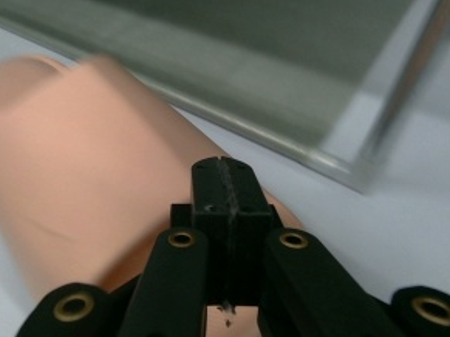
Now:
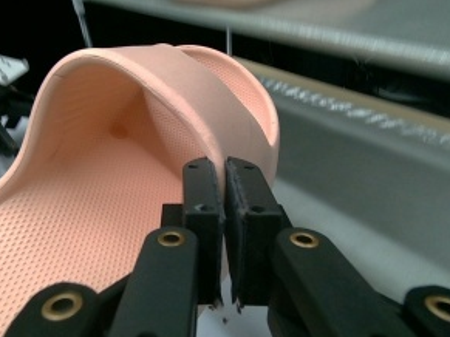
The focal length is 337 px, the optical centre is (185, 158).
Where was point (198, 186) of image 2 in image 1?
on the gripper
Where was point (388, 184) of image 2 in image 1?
[274, 3]
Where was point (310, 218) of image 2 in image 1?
[178, 59]
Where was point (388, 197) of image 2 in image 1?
[272, 17]
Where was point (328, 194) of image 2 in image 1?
[203, 27]
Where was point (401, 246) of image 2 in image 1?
[281, 67]
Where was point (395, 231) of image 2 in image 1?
[276, 52]
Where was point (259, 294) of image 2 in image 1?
on the gripper
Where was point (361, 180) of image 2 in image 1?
[242, 4]
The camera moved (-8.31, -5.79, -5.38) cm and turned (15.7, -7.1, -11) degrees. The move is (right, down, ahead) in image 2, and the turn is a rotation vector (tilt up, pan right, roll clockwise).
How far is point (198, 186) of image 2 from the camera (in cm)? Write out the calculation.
Match in image 1: it moves with the camera, so can't triangulate
Estimated depth ≈ 8.8 cm
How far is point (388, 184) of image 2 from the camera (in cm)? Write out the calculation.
Match in image 1: (274, 3)
Lens distortion: small
Corrected for the turn = (274, 3) rotated by (-15.7, 7.1, 11) degrees = (331, 122)
Disparity in y = 122 − 184 = -62 px
Pixels from centre = 122 − 158 = -36 px
Depth = (focal length × move down − pixels from centre × move ahead) / disparity = (337 × (-5.79) − (-36) × (-5.38)) / (-62) = (-1951.23 − 193.68) / (-62) = -2144.91 / (-62) = 34.6 cm
